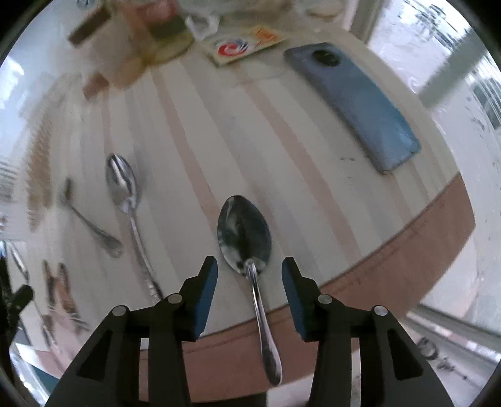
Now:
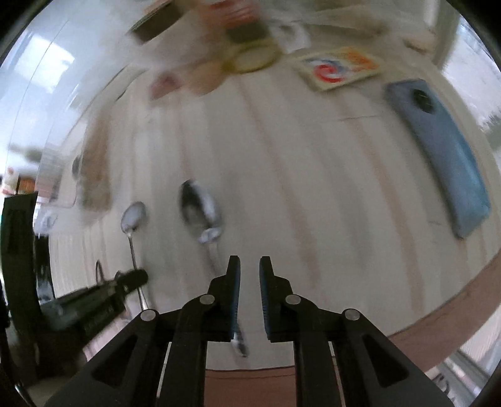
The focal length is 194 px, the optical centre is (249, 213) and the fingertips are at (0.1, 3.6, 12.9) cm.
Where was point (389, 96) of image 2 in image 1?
[288, 59]
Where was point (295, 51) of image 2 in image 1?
[205, 37]
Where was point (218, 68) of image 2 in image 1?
[139, 63]
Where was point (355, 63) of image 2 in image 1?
[260, 38]
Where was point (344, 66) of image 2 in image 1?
[248, 42]
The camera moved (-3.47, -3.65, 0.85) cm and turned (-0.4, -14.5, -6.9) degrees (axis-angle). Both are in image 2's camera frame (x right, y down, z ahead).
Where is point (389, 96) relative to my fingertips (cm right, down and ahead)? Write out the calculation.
Same point in image 1: (288, 59)
Lens distortion: too large to triangulate
Depth ~ 11.6 cm
Right of the camera ~ 12.7 cm
Down from the camera ~ -10.6 cm
Offset = (right, down, depth) - fingertips = (12.7, -10.6, 11.6) - (0.1, 3.6, 12.9) = (12.6, -14.2, -1.3) cm
Between the fingers? no
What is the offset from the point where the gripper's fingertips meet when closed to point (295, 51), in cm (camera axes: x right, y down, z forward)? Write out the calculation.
Same point in image 1: (205, 37)
Lens distortion: too large to triangulate
Depth ~ 14.3 cm
Right of the camera ~ 4.7 cm
Down from the camera ~ -16.7 cm
Offset = (right, down, depth) - fingertips = (4.7, -16.7, 14.3) - (0.1, 3.6, 12.9) = (4.6, -20.3, 1.4) cm
Between the fingers? no
